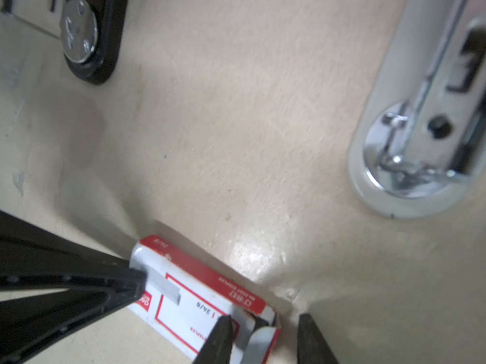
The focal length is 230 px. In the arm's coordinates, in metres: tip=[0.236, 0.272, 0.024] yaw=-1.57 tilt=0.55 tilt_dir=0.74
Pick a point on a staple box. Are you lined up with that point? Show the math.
Staple box: at (197, 299)
Where the gripper would land: (263, 330)
Offset right in the image ≈ -0.032 m
Offset up in the image ≈ 0.008 m
Image right, in the arm's axes = (cos(yaw), sin(yaw)) = (cos(-1.57), sin(-1.57)) = (0.001, -1.000)
Image up, in the arm's axes = (-sin(yaw), cos(yaw)) = (1.000, 0.001)
Move = offset right · image right + offset up · image up = -0.032 · (0.001, -1.000) + 0.008 · (1.000, 0.001) = (0.008, 0.032) m
New position = tip + move = (0.236, 0.272) + (0.008, 0.032) = (0.244, 0.304) m
Length of the move = √(0.008² + 0.032²) = 0.033 m
Lined up (within 0.02 m)? 0.033 ≥ 0.02, so no
